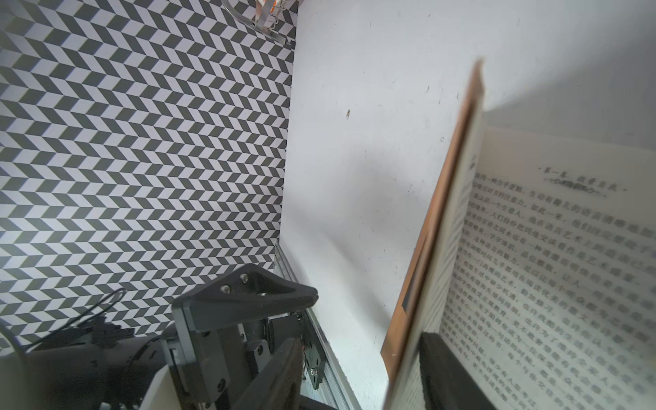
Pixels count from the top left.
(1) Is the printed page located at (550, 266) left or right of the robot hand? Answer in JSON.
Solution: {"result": "right"}
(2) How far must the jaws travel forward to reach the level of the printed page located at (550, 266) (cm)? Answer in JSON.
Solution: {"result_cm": 3.3}
